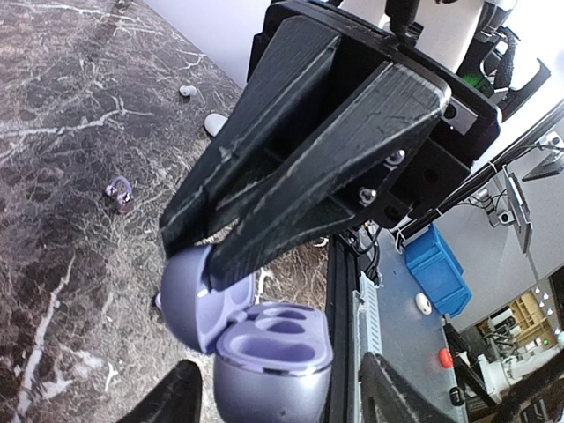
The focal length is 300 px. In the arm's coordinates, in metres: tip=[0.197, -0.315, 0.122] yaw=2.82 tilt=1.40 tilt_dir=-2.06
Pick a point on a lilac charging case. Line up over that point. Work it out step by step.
Lilac charging case: pixel (270, 347)
Going straight down, the gripper lands at: (148, 413)
Error right in the picture ≈ -0.025 m, after correcting for the viewing angle (in raw pixels, the point is right of the landing spot)
Error up in the picture ≈ -0.007 m, after correcting for the viewing angle (in raw pixels, the point is above the landing spot)
Picture right, in the arm's axes = (cos(yaw), sin(yaw)) = (cos(2.82), sin(2.82)) = (-0.949, 0.316)
Picture up, in the arm's axes = (-sin(yaw), cos(yaw)) = (-0.316, -0.949)
Move = error right * picture right + error up * picture up = -0.025 * (-0.949, 0.316) + (-0.007) * (-0.316, -0.949) = (0.026, -0.001) m
Goal = tip + move = (0.197, -0.315) + (0.026, -0.001) = (0.223, -0.316) m
Length of the move = sqrt(0.026^2 + (-0.001)^2) = 0.026 m
Lined up to begin with (within 0.02 m)? 0.026 >= 0.02, so no
